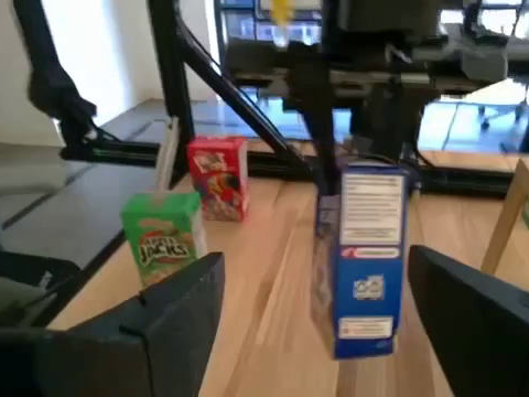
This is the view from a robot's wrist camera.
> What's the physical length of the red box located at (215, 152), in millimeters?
Approximately 127 millimeters
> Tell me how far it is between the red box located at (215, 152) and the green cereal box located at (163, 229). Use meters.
Approximately 0.16 meters
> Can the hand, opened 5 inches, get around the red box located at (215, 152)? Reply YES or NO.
YES
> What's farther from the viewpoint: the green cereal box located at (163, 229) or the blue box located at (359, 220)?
The green cereal box
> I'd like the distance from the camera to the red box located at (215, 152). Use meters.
Approximately 0.49 meters
